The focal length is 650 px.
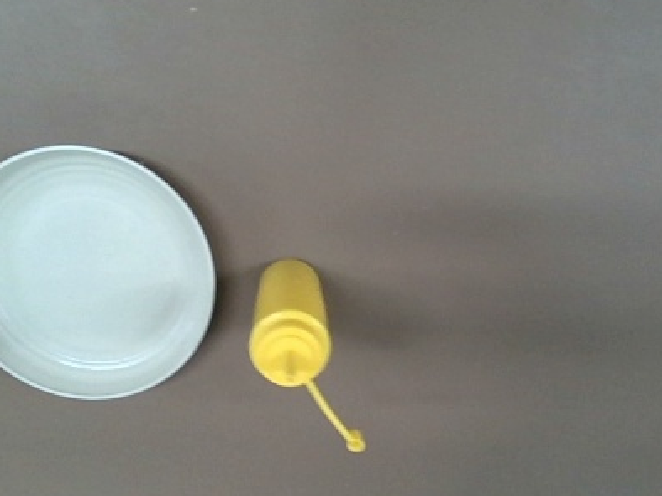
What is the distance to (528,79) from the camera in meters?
0.495

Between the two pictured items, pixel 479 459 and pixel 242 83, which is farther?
pixel 479 459

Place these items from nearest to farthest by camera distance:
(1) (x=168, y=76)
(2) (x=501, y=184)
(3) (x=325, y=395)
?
(1) (x=168, y=76), (2) (x=501, y=184), (3) (x=325, y=395)

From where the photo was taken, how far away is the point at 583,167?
513mm

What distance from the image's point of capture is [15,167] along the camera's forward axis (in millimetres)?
468

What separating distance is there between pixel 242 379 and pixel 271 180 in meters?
0.168

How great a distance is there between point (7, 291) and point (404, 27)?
0.361 meters

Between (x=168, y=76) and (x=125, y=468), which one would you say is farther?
(x=125, y=468)

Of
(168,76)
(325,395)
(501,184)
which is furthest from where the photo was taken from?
(325,395)

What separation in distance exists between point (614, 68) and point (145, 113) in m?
0.350

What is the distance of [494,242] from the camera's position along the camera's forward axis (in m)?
0.521

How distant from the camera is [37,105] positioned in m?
0.480

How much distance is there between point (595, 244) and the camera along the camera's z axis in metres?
0.528

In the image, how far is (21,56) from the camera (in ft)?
1.549

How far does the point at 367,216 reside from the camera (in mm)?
510

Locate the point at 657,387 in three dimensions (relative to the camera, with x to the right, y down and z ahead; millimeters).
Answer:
(287, 123, 562)

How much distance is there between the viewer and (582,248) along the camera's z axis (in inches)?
20.78

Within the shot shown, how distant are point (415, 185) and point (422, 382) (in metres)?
0.167

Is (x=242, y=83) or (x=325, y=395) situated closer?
(x=242, y=83)

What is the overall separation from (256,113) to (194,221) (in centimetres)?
9.2

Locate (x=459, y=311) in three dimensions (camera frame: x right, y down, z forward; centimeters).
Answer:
(10.5, 5.3, 53.3)

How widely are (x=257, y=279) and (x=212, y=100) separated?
141 mm

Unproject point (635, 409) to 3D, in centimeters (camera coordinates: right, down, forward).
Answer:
(27.0, 14.3, 56.7)
